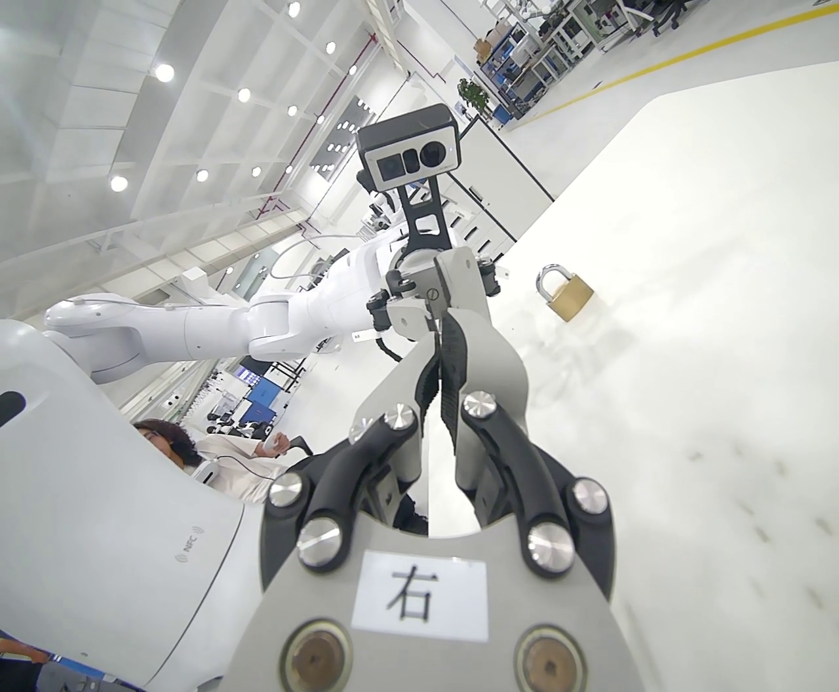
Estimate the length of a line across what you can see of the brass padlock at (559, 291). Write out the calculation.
Physical size ~ 4.2 cm
Edges: (547, 304), (575, 275)
Size in pixels = sqrt((575 - 547)**2 + (304 - 275)**2) = 40 px
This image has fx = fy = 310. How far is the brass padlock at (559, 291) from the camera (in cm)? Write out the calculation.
Distance = focal length * physical size / size in pixels = 310 * 4.2 / 40 = 32.5 cm
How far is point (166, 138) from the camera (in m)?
3.51
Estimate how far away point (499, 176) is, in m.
2.43
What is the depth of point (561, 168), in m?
2.86
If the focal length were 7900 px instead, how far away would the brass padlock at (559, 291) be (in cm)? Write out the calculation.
Distance = focal length * physical size / size in pixels = 7900 * 4.2 / 40 = 829.5 cm
